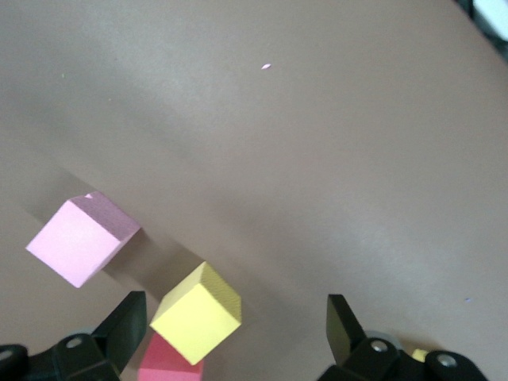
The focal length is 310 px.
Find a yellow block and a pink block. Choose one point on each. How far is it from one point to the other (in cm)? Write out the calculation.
Yellow block: at (196, 313), depth ~ 29.3 cm
Pink block: at (81, 239), depth ~ 27.8 cm
Offset across the image ~ 12.5 cm
Depth offset = 29.3 - 27.8 = 1.5 cm
Total distance = sqrt(offset across the image**2 + depth offset**2) = sqrt(12.5**2 + 1.5**2) = 12.6 cm
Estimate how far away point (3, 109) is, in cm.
31.3
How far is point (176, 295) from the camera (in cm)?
31.2
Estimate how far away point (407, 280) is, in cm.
36.1
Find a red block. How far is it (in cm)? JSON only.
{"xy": [168, 363], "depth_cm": 31.0}
